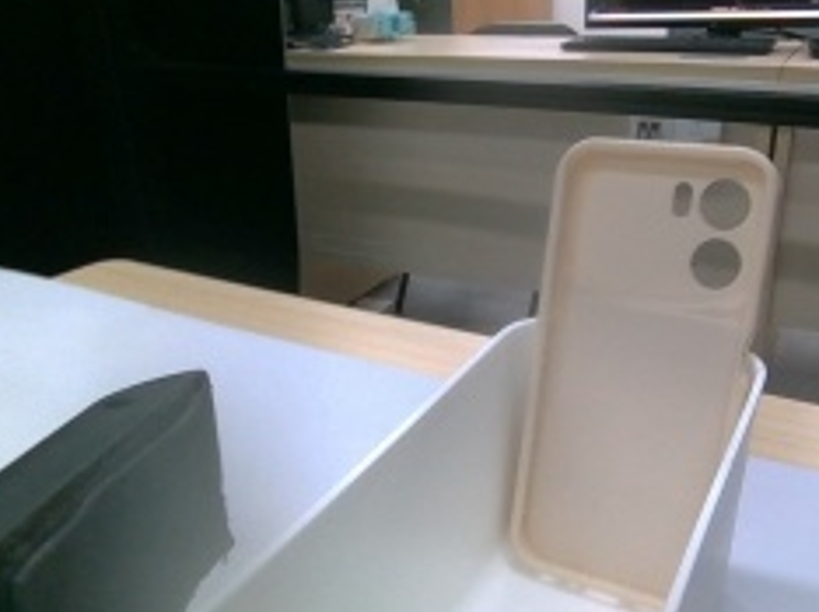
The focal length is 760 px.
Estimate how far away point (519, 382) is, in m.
0.299
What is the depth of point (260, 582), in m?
0.177
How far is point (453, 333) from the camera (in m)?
0.553
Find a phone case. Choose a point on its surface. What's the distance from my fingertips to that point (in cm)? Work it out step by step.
Where the fingertips would meet: pixel (580, 389), depth ≈ 11.2 cm
Phone case: pixel (652, 309), depth ≈ 28.0 cm
Forward = object depth - fingertip depth = 28.0 - 11.2 = 16.8 cm
Right of the fingertips ≈ 4.0 cm
Down from the fingertips ≈ -2.0 cm
Straight-line distance = √(forward² + right² + down²) = √(16.8² + 4.0² + (-2.0)²) = 17.4 cm
